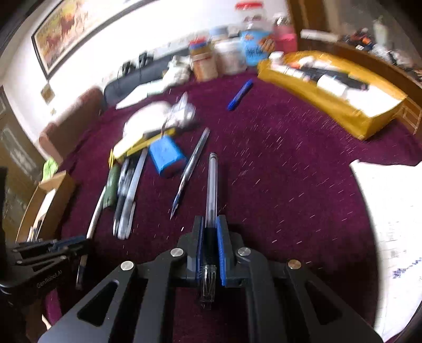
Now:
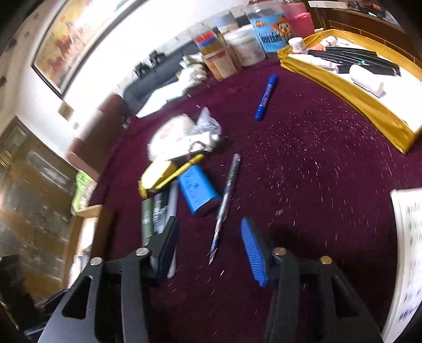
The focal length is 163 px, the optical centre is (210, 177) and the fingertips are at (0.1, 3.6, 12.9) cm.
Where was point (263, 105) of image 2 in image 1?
[237, 100]
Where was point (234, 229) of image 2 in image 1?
[198, 187]
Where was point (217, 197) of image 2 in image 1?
[184, 159]
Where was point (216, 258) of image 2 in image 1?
[177, 214]
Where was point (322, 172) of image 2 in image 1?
[285, 145]
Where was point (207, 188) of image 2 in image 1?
[175, 152]
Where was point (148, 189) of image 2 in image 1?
[116, 159]
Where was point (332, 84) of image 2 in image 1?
[301, 89]
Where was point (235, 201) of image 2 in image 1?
[201, 165]
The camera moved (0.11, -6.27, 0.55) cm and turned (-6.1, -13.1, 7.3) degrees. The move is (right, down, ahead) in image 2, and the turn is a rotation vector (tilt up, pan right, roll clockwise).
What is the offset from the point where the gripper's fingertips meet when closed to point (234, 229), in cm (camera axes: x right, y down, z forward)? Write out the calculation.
Same point in image 1: (198, 187)
Lens distortion: small
With the camera's turn undone = (198, 187) rotated by (6.1, 13.1, -7.3) degrees = (236, 169)
Shift in y = 169 - 229 = -60 px
Pixels from centre = 169 - 177 = -8 px
Depth = (focal length * move down - pixels from centre * move ahead) / shift = (163 * (-6.27) - (-8) * 0.55) / (-60) = (-1022.01 - (-4.4)) / (-60) = -1017.61 / (-60) = 17.0 cm
Right of the camera ≈ 2.7 cm
Down from the camera ≈ 5.7 cm
From the fingertips = (right, down, depth) - fingertips = (2.7, 5.7, 17.0) - (0.1, 3.6, 12.9) = (2.6, 2.1, 4.1) cm
If I closed now, would that point be between the fingertips? no
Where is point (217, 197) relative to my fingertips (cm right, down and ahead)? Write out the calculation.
Same point in image 1: (184, 159)
Lens distortion: small
With the camera's turn undone = (184, 159) rotated by (6.1, 13.1, -7.3) degrees = (218, 143)
Shift in y = 143 - 197 = -54 px
Pixels from centre = 143 - 177 = -34 px
Depth = (focal length * move down - pixels from centre * move ahead) / shift = (163 * (-6.27) - (-34) * 0.55) / (-54) = (-1022.01 - (-18.7)) / (-54) = -1003.31 / (-54) = 18.6 cm
Right of the camera = (x - centre x) * depth / focal length = (217 - 210) * 18.6 / 163 = 0.8 cm
Down from the camera = (y - centre y) * depth / focal length = (197 - 177) * 18.6 / 163 = 2.3 cm
From the fingertips = (right, down, depth) - fingertips = (0.8, 2.3, 18.6) - (0.1, 3.6, 12.9) = (0.7, -1.3, 5.7) cm
If I closed now, would that point be between the fingertips? no
